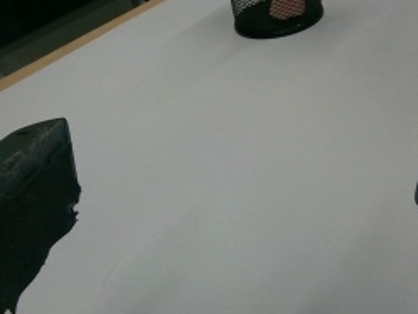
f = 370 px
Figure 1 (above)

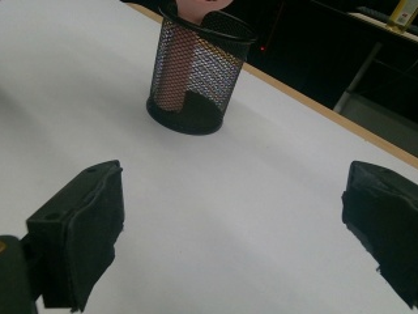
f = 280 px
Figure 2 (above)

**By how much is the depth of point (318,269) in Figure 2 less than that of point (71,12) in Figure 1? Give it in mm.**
1537 mm

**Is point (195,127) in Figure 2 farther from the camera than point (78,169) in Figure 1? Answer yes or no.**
Yes

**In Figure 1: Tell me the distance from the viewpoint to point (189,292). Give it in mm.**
151 mm

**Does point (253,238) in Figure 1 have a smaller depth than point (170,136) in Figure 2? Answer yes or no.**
Yes

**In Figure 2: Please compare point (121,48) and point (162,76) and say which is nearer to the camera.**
Point (162,76)

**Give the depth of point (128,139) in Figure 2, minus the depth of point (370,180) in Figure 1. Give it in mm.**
75 mm

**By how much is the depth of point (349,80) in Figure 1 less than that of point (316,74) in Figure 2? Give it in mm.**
1406 mm

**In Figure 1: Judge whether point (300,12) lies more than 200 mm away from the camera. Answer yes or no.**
Yes

